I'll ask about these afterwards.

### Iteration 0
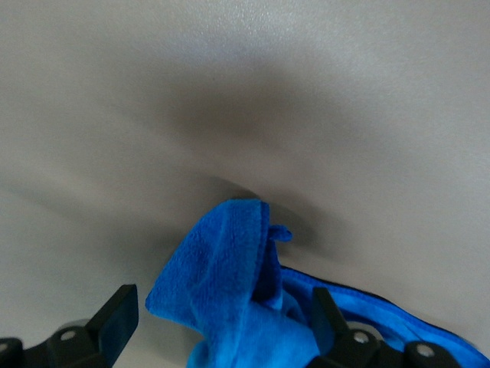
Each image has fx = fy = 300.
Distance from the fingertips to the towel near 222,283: 1.3 centimetres.

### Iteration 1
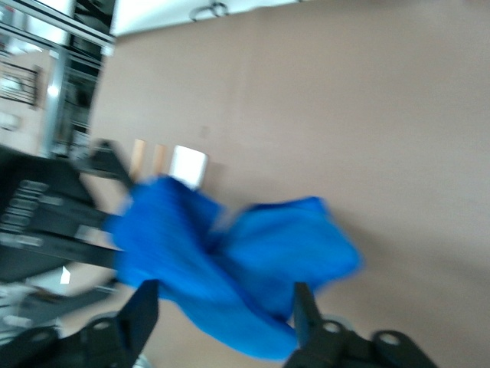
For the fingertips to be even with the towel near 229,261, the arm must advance 3.6 centimetres.
